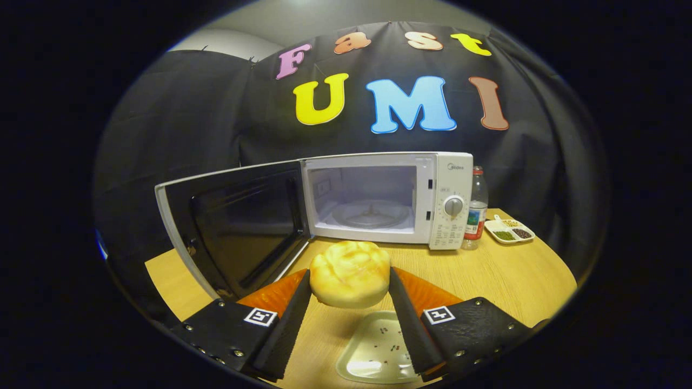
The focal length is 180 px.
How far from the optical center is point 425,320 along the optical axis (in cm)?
6.1

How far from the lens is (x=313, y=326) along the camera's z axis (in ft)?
0.63

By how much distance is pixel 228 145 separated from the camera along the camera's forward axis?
802 millimetres

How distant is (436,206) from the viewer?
0.32 m

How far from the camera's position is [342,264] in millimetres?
125

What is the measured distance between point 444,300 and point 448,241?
0.30 m

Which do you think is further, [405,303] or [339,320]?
[339,320]

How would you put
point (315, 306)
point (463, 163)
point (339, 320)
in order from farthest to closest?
point (463, 163)
point (315, 306)
point (339, 320)

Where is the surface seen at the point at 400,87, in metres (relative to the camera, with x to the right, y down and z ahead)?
(0.198, -0.525, 0.552)

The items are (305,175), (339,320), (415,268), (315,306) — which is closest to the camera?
(339,320)

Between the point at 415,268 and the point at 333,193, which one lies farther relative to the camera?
the point at 333,193

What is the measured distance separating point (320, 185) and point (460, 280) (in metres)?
0.43

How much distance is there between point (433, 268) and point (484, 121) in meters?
0.65

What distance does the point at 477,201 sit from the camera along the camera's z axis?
0.31 metres

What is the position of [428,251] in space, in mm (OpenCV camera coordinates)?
(178, 131, 363)

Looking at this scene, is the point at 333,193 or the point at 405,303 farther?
the point at 333,193

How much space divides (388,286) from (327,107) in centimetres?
80.9

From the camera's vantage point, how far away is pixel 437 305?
0.245 ft

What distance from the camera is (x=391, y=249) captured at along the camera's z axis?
39.7 cm

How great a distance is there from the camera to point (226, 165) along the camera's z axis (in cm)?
81.1

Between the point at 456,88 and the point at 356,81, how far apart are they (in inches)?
16.90

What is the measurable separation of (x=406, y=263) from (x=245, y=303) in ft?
1.06

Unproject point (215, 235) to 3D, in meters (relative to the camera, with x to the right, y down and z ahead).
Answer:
(-0.157, 0.045, 0.158)
